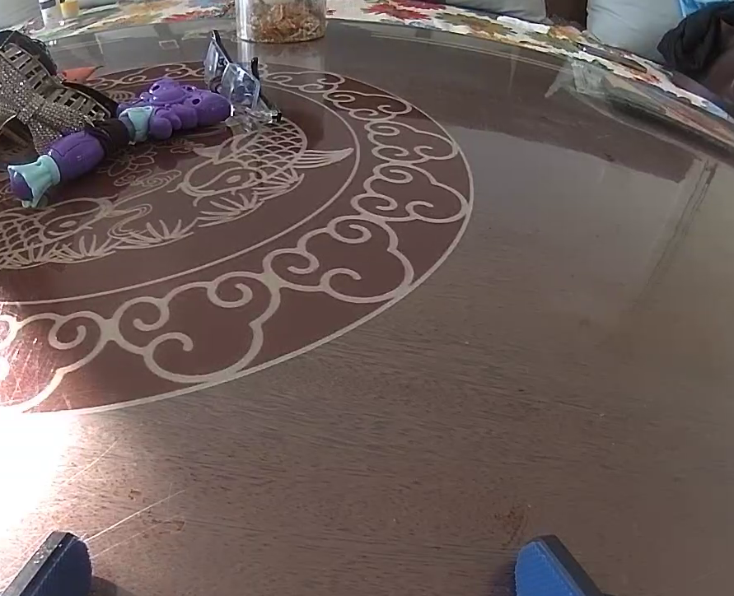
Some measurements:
1. The surface at (674, 255) is less than 310 millimeters from camera, true?
A: No
B: Yes
B: Yes
2. How far from the camera would you say the surface at (184, 533) is?
A: 47 millimeters
B: 104 millimeters
B: 104 millimeters
3. Length of the straight line joining the surface at (359, 372) and the surface at (623, 416)?
A: 86 millimeters
B: 44 millimeters
A: 86 millimeters
